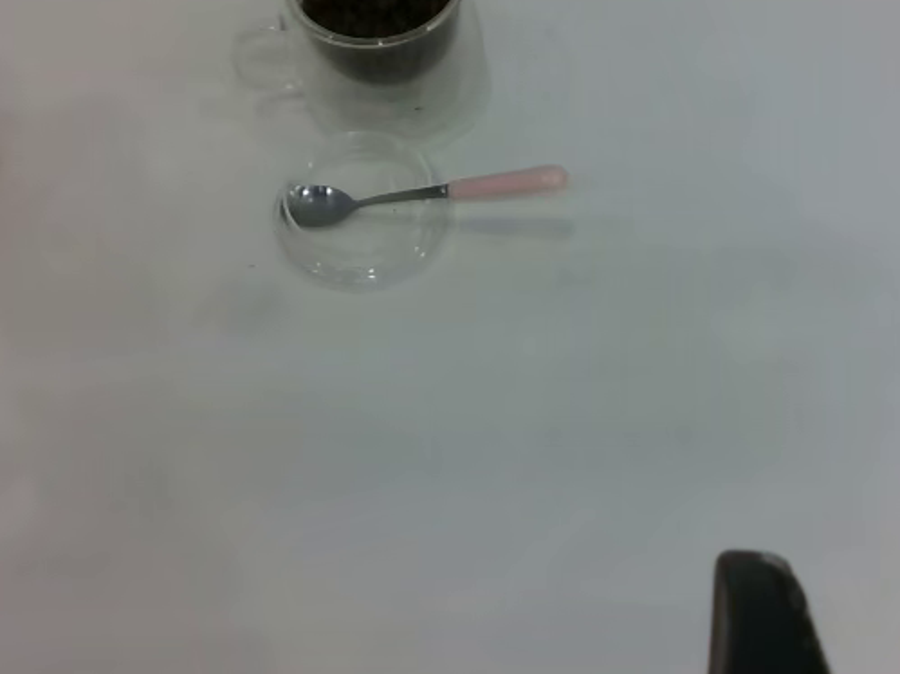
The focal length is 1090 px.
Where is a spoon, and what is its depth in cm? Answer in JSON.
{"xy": [320, 206], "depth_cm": 55.9}
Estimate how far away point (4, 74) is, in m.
0.607
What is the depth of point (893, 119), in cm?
58.0
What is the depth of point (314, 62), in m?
0.583
